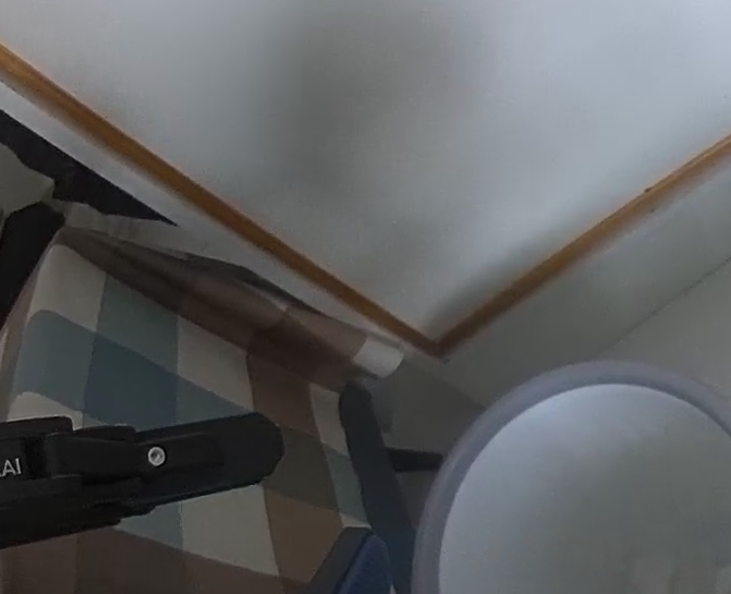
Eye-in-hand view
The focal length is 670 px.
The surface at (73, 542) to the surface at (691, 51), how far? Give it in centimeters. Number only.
45

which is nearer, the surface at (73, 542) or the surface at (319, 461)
surface at (73, 542)

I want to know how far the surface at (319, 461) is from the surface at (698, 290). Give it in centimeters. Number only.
36

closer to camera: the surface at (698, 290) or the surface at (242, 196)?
surface at (242, 196)

